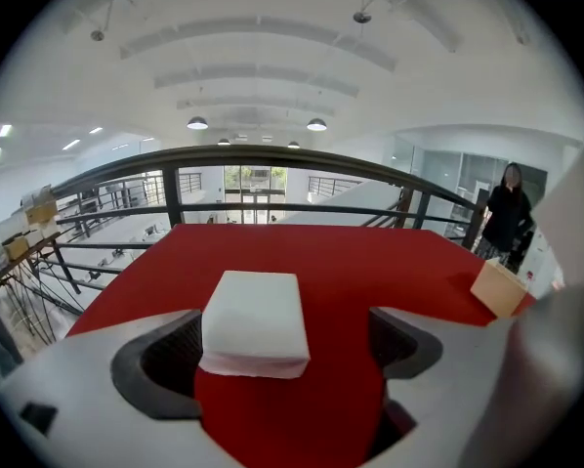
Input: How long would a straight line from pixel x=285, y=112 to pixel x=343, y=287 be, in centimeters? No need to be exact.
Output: 641 cm
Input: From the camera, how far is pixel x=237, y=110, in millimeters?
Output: 4345 mm
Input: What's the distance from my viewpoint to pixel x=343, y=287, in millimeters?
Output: 263 mm
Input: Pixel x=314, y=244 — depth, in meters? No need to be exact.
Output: 0.43 m
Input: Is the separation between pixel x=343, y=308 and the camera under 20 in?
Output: yep
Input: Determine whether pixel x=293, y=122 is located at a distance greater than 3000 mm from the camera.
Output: yep
